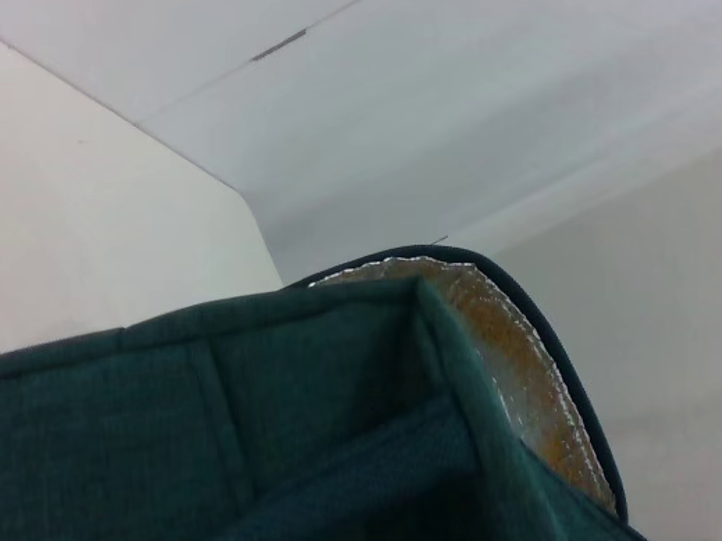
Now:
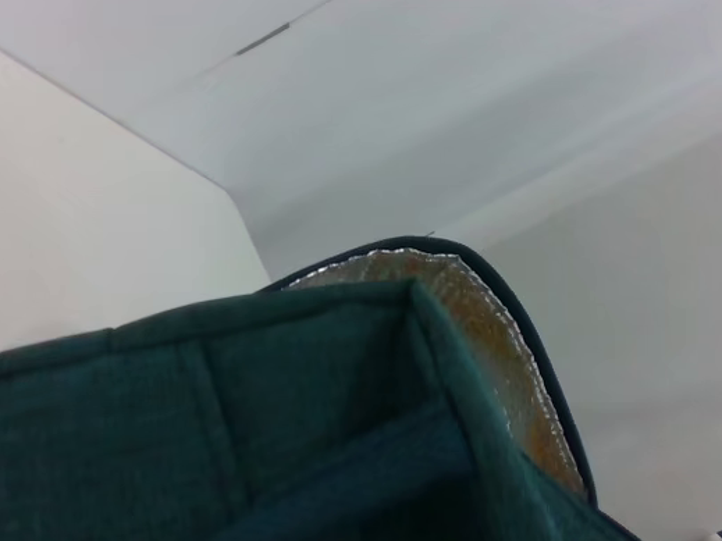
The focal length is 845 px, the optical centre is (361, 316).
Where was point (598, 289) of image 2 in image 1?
[610, 297]
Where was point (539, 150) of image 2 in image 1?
[552, 157]
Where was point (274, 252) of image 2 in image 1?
[287, 255]
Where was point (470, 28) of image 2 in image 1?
[485, 35]
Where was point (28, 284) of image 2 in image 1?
[44, 284]
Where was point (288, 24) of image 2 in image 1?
[305, 30]
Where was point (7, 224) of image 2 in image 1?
[24, 225]
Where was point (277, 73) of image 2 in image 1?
[292, 77]
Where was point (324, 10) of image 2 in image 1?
[340, 16]
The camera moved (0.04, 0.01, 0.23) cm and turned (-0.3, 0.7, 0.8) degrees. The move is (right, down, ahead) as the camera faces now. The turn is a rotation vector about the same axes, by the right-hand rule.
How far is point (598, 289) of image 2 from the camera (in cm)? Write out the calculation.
Same point in image 1: (610, 297)
Lens distortion: small
Corrected for the turn = (610, 297) rotated by (0.3, -0.7, -0.8) degrees = (599, 289)
Disparity in x = 599 - 598 = 1 px, too small to triangulate
Estimated depth ~ 148.6 cm
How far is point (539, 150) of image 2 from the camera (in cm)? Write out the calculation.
Same point in image 1: (552, 157)
Lens distortion: small
Corrected for the turn = (552, 157) rotated by (0.3, -0.7, -0.8) degrees = (539, 150)
Disparity in x = 539 - 539 = 0 px, too small to triangulate
Estimated depth ~ 109.7 cm
